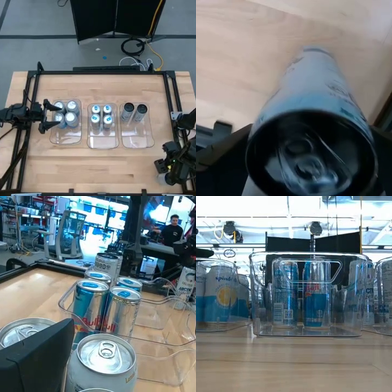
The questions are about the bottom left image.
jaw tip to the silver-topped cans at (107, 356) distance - 68 mm.
